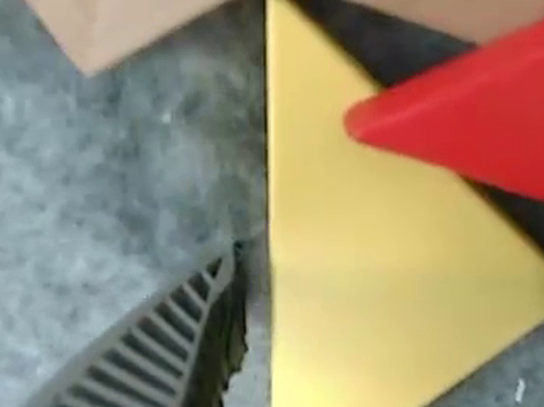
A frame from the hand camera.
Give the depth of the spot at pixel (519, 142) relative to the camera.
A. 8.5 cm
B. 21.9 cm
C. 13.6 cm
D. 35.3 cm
A.
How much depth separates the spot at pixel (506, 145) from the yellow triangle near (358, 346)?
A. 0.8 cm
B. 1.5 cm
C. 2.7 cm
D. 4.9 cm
C.
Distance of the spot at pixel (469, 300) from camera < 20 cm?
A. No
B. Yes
B.
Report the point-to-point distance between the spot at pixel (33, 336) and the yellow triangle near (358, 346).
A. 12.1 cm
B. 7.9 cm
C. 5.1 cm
C.
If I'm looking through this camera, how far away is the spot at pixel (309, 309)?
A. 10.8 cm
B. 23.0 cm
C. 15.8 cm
A.
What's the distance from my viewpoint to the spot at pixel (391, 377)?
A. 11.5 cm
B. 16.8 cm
A.
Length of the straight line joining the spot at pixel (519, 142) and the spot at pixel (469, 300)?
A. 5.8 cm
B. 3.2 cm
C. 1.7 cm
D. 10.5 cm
B.
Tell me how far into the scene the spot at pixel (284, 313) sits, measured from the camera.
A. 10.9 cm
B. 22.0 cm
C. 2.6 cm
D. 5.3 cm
A.
